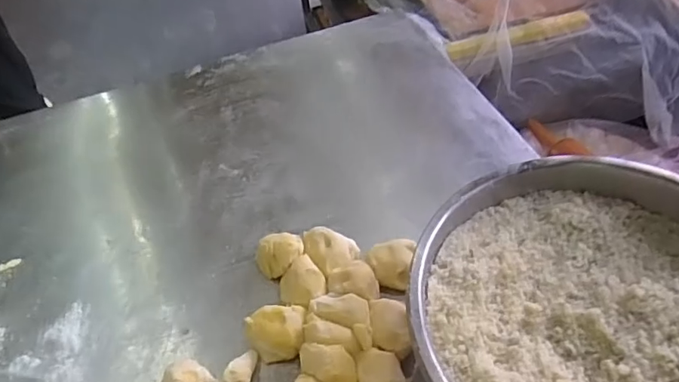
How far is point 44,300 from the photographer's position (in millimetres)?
541

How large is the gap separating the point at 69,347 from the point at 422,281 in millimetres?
356

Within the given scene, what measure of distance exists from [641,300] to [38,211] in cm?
66.1

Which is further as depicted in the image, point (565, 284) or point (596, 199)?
point (596, 199)

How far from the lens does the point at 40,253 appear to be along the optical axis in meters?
0.590

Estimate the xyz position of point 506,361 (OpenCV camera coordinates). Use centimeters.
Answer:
(12.1, 12.4, 37.2)

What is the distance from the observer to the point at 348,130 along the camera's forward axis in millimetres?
702

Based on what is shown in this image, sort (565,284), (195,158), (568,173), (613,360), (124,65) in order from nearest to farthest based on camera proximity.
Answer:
(613,360) < (565,284) < (568,173) < (195,158) < (124,65)

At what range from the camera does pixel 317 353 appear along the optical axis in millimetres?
438

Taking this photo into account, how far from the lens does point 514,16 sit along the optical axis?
0.865 metres

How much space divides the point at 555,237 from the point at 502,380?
0.153m

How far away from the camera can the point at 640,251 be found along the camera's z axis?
43.9cm

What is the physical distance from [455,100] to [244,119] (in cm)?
29.1

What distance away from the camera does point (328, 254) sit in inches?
20.38

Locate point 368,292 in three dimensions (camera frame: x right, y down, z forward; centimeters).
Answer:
(2.7, 9.6, 48.6)

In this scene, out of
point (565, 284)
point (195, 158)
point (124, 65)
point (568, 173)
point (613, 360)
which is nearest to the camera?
point (613, 360)

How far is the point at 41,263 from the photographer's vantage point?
577 millimetres

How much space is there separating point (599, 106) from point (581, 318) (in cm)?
69.2

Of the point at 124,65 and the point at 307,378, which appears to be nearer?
the point at 307,378

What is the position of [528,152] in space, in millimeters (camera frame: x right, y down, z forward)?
(229, -46, 624)

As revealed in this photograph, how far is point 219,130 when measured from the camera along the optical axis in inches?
27.67

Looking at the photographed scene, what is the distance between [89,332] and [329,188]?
0.302 m

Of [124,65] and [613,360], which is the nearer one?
[613,360]
